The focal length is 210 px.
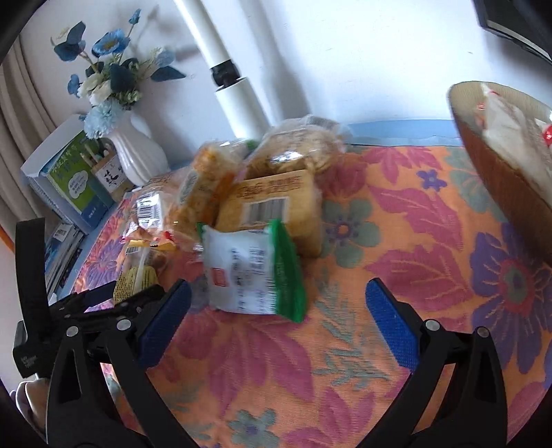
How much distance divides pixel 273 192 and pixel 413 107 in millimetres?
253

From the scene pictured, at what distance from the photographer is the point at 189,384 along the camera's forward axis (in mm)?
109

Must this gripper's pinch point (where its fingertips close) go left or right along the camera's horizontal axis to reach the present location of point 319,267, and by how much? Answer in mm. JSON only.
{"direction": "right", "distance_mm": 27}

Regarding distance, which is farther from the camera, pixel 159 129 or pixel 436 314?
pixel 159 129

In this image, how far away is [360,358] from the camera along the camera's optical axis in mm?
93

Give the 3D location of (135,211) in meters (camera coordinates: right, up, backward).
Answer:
(-0.167, 0.014, -0.212)

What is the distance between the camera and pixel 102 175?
15.33 inches

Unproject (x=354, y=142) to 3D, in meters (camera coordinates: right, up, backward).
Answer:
(0.085, 0.090, -0.215)

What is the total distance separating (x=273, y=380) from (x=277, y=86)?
1.084 feet

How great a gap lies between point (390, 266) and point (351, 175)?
0.096 m

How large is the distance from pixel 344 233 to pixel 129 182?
536 millimetres

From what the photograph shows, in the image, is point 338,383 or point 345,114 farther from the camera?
point 345,114

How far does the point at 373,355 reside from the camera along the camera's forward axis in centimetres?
9.1

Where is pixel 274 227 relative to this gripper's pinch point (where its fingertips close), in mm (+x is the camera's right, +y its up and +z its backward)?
(-3, 34, 14)

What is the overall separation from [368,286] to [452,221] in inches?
3.59

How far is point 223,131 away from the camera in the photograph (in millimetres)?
345

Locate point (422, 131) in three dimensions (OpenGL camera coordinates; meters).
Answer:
(0.182, 0.115, -0.204)

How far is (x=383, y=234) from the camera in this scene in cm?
13.8

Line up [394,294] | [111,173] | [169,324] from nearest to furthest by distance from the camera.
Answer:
[169,324], [394,294], [111,173]

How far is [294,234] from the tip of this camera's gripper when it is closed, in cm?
3.1

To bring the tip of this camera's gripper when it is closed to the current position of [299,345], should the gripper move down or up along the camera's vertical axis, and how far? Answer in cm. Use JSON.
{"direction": "down", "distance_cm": 3.5}

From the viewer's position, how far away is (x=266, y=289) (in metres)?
0.114

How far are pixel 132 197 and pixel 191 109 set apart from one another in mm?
209

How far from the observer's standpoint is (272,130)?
0.648 feet

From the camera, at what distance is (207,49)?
0.174 metres

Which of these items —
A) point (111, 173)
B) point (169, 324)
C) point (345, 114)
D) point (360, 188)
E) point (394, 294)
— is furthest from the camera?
point (111, 173)

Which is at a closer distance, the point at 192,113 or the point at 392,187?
the point at 392,187
